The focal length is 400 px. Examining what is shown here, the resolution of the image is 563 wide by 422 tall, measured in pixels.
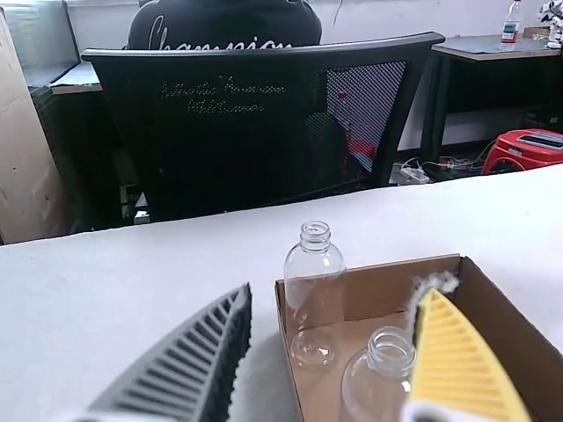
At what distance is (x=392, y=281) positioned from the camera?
0.36m

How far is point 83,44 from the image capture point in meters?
1.68

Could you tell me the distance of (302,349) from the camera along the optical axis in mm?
336

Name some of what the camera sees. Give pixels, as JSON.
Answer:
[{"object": "black chair", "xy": [265, 115]}]
